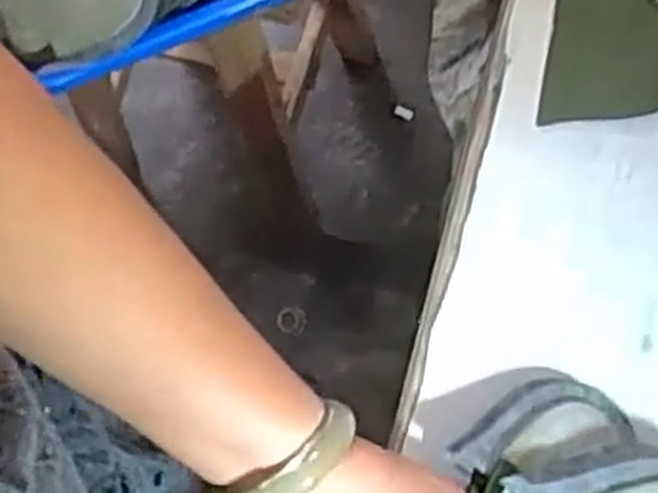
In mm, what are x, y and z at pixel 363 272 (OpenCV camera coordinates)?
(49, 37, 1391)

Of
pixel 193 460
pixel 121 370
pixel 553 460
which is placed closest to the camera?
pixel 121 370

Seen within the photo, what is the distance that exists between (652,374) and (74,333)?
1.098ft

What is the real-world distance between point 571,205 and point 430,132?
855mm

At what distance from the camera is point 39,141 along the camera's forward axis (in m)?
0.342

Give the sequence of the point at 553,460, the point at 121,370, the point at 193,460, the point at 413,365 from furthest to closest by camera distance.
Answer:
the point at 413,365, the point at 553,460, the point at 193,460, the point at 121,370

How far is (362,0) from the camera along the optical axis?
148.4cm

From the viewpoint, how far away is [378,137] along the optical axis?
1.429 metres

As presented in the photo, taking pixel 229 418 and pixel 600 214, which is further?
pixel 600 214

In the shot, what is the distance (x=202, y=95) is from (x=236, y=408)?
3.529 ft

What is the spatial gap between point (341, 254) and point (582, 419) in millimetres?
895

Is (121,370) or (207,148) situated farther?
(207,148)

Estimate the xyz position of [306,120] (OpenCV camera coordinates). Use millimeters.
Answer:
(-32, -182, 1451)

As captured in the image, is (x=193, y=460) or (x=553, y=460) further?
(x=553, y=460)

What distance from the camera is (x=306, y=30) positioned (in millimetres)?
1190

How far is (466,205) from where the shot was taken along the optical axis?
574 mm

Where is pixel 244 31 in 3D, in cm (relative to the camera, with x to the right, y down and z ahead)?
(-7.6, -19.4, 91.5)

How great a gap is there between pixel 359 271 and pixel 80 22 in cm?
82.4

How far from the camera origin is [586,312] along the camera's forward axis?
561mm

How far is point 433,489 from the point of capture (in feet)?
1.496

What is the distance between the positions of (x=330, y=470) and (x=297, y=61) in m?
0.849

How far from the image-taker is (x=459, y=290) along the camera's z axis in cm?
56.2

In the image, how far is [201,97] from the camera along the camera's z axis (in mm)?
1426
